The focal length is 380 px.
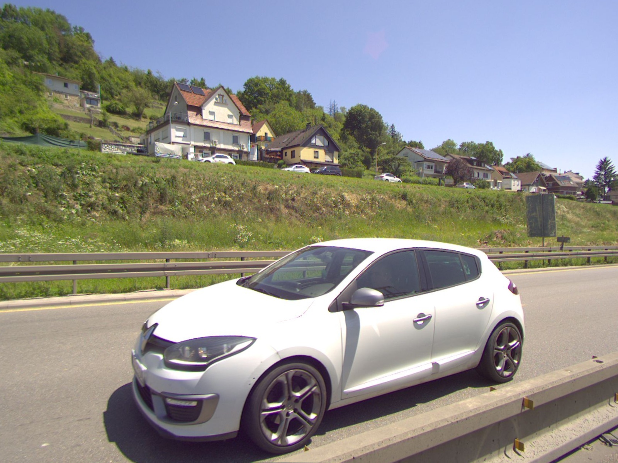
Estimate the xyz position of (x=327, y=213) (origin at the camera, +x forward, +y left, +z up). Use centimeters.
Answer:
(3120, -149, 141)

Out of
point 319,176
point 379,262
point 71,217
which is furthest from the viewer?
point 319,176

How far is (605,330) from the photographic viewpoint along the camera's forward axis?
638cm

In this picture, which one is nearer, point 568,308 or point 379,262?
point 379,262

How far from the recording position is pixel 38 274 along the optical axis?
24.3 feet

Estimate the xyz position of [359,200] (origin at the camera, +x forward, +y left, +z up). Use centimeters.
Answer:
(3676, -476, 289)

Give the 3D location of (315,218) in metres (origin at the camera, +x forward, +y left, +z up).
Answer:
(30.27, -0.51, 0.95)

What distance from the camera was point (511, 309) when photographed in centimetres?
420

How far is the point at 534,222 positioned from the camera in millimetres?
19479

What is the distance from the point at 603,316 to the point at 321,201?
87.2ft

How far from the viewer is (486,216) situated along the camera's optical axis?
152 feet

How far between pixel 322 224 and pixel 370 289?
26.7m

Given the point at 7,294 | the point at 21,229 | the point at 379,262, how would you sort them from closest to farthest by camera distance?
the point at 379,262
the point at 7,294
the point at 21,229

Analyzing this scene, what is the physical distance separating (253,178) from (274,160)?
114ft

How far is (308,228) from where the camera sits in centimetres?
2847

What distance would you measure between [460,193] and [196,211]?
4116 cm

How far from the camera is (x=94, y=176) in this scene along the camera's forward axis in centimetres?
2072

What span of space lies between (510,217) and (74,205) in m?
47.7

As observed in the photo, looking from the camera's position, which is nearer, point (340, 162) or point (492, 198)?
point (492, 198)

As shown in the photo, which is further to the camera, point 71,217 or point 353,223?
point 353,223

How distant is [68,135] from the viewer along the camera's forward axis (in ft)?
129

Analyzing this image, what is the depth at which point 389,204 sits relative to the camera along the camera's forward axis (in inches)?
1562

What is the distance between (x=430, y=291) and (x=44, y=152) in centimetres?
2431
